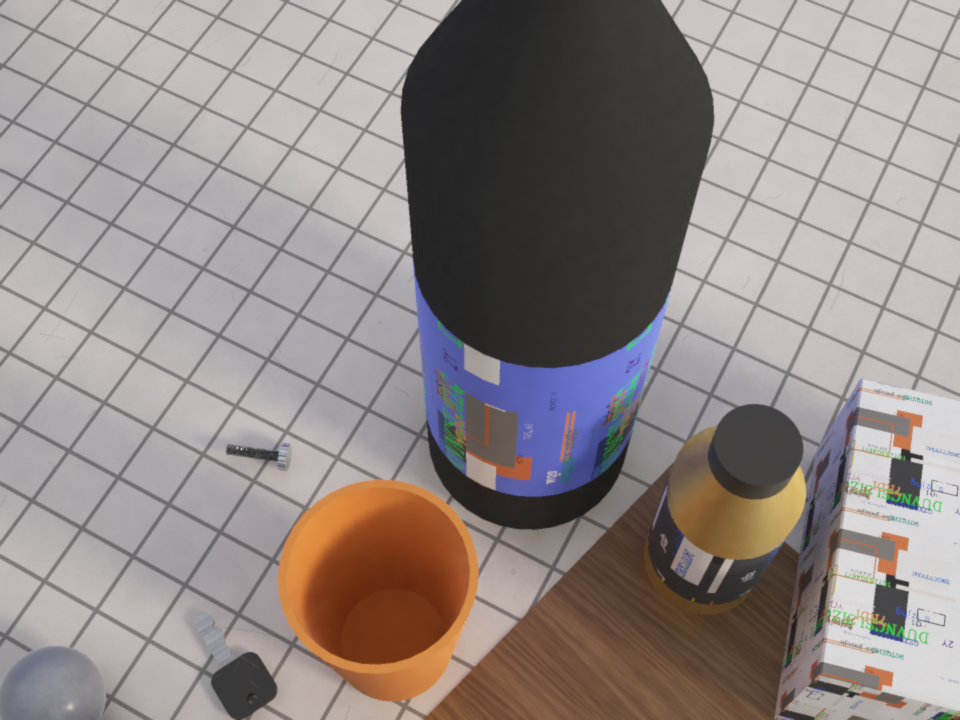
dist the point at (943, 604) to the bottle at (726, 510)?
As the crow flies, the point at (943, 604) to the bottle at (726, 510) is 8.6 centimetres.

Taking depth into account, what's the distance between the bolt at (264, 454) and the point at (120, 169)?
Taking depth into account, the bolt at (264, 454) and the point at (120, 169) are 17.6 centimetres apart.

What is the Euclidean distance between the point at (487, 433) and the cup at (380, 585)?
The cup at (380, 585) lies at a distance from the point at (487, 433) of about 10.0 centimetres.

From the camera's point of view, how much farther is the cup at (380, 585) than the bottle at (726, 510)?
The extra depth of the cup at (380, 585) over the bottle at (726, 510) is 8.1 centimetres.

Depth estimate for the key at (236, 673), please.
The key at (236, 673) has a depth from the camera of 51.5 centimetres.

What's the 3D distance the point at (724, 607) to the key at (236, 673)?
Between the point at (724, 607) and the key at (236, 673), the distance is 20.0 centimetres.

